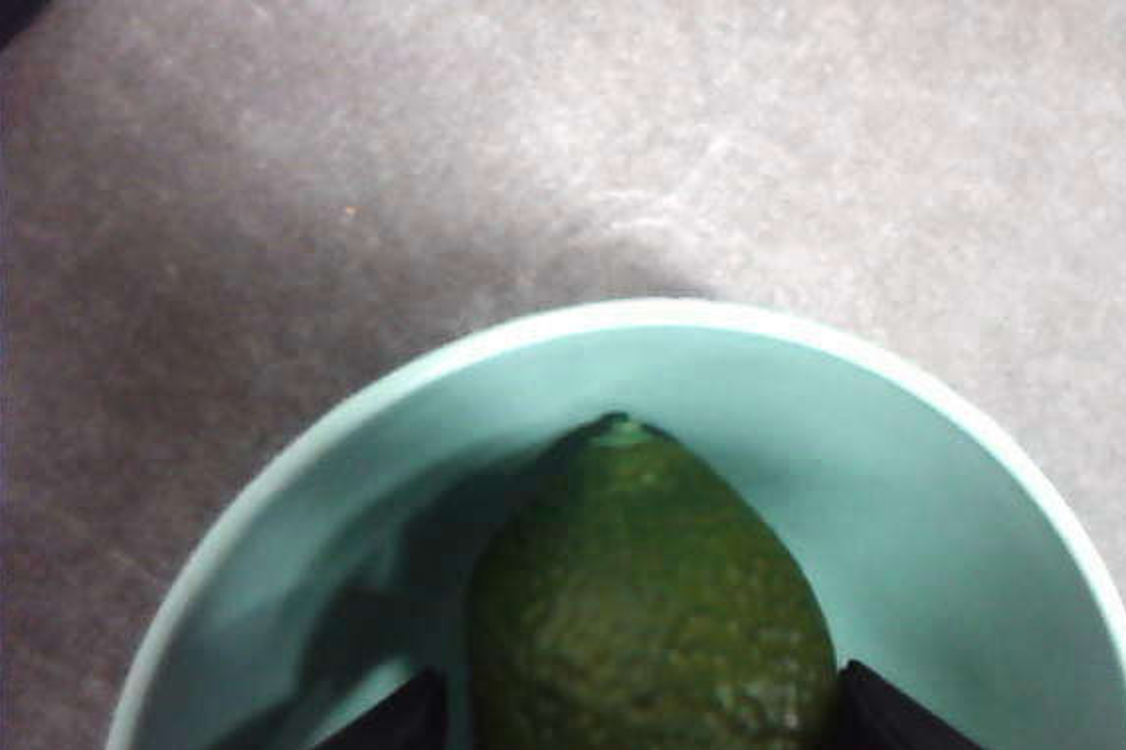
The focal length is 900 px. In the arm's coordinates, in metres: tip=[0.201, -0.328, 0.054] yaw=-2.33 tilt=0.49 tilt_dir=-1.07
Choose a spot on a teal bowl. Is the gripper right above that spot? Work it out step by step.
Teal bowl: at (954, 572)
Going straight down, the gripper lands at: (653, 692)
Error right in the image ≈ 0.044 m
Error up in the image ≈ 0.017 m
Image right, in the arm's axes = (cos(yaw), sin(yaw)) = (cos(-2.33), sin(-2.33)) = (-0.688, -0.725)
Image up, in the arm's axes = (-sin(yaw), cos(yaw)) = (0.725, -0.688)
Move = error right · image right + error up · image up = 0.044 · (-0.688, -0.725) + 0.017 · (0.725, -0.688) = (-0.018, -0.044) m
Target = tip + move = (0.201, -0.328) + (-0.018, -0.044) = (0.183, -0.372) m
Length of the move = √((-0.018)² + (-0.044)²) = 0.048 m
Lined up (within 0.02 m)? 0.048 ≥ 0.02, so no
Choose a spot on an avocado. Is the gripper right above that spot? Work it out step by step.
Avocado: at (652, 652)
Going straight down, the gripper lands at: (653, 692)
Error right in the image ≈ -0.005 m
Error up in the image ≈ 0.008 m
Image right, in the arm's axes = (cos(yaw), sin(yaw)) = (cos(-2.33), sin(-2.33)) = (-0.688, -0.725)
Image up, in the arm's axes = (-sin(yaw), cos(yaw)) = (0.725, -0.688)
Move = error right · image right + error up · image up = -0.005 · (-0.688, -0.725) + 0.008 · (0.725, -0.688) = (0.009, -0.002) m
Target = tip + move = (0.201, -0.328) + (0.009, -0.002) = (0.210, -0.330) m
Length of the move = √(0.009² + (-0.002)²) = 0.009 m
Lined up (within 0.02 m)? 0.009 < 0.02, so yes
